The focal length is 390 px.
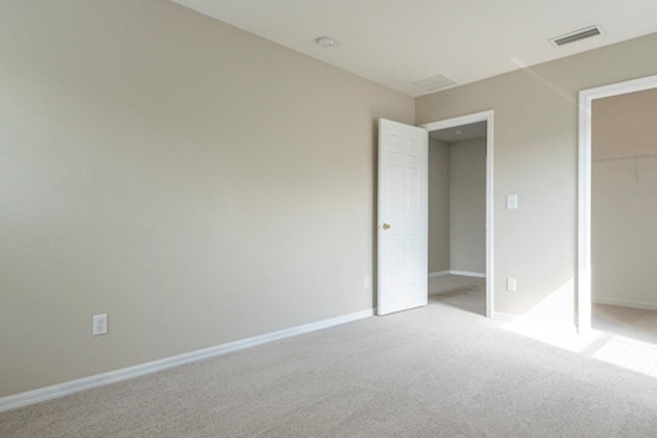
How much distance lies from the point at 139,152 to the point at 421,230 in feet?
10.5

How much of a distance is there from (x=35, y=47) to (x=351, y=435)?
2767 millimetres

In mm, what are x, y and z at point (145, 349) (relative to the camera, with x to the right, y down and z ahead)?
(-1245, 889, 2715)

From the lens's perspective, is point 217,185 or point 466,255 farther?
point 466,255

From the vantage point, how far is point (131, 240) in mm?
2638

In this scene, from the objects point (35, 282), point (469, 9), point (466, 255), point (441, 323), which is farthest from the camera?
point (466, 255)

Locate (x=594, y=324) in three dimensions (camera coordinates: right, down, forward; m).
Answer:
(2.63, 1.04, 3.77)

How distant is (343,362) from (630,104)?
14.4 ft

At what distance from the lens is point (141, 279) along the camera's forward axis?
268 cm

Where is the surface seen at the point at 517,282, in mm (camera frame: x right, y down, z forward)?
(1938, 643, 3917)

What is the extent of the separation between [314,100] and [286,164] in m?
0.73

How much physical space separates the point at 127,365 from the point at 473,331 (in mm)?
2862

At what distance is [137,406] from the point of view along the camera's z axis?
7.39 feet

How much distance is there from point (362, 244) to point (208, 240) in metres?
1.76

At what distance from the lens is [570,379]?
99.6 inches

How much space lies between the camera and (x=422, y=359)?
115 inches

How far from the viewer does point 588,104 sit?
135 inches

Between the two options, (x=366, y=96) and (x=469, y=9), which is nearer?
(x=469, y=9)

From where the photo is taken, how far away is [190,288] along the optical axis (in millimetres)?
2919

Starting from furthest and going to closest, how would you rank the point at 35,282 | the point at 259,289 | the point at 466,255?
1. the point at 466,255
2. the point at 259,289
3. the point at 35,282

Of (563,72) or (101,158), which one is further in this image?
(563,72)

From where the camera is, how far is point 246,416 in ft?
6.97

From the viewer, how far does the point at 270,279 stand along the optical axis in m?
3.40
